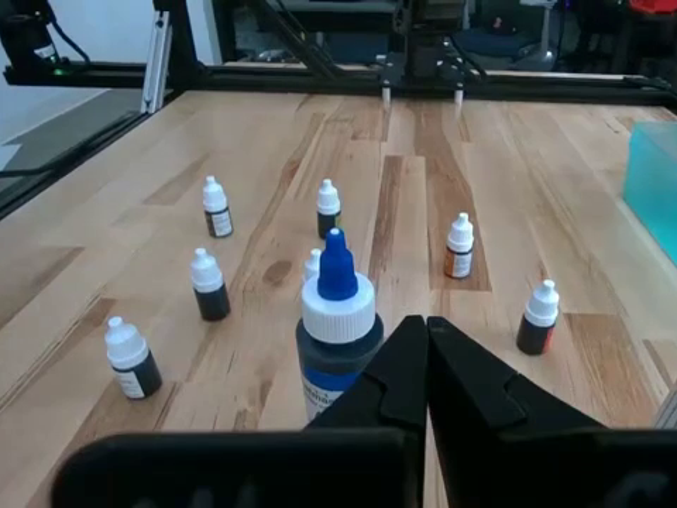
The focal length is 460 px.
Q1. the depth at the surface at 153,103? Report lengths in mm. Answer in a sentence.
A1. From where the picture was taken, the surface at 153,103 is about 662 millimetres away.

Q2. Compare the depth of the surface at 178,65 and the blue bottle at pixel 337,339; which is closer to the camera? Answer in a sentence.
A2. In this photo, of the surface at 178,65 and the blue bottle at pixel 337,339, the one closer to the camera is the blue bottle at pixel 337,339.

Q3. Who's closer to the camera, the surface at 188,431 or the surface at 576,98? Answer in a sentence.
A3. Between the surface at 188,431 and the surface at 576,98, the one closer to the camera is the surface at 188,431.

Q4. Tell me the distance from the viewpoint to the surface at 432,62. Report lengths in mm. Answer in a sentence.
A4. The range from the camera to the surface at 432,62 is 669 millimetres.

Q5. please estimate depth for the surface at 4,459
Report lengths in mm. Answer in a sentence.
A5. Seen from the camera, the surface at 4,459 lies at a depth of 232 millimetres.

